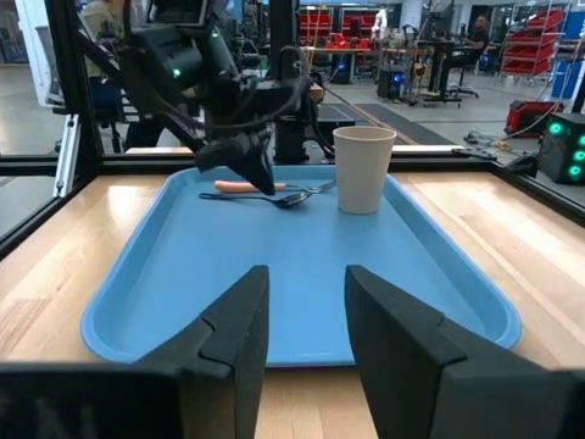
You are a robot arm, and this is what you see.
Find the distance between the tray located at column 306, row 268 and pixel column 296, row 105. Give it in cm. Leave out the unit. 19.0
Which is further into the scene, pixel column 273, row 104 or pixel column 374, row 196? pixel column 374, row 196
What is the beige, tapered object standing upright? It is a cup.
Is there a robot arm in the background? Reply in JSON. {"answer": true}
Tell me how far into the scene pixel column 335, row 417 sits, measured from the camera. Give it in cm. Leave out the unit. 25.6
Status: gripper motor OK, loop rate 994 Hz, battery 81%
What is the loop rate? The loop rate is 994 Hz.
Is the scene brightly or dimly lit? The scene is brightly lit.
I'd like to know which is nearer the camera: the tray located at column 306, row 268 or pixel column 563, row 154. tray located at column 306, row 268
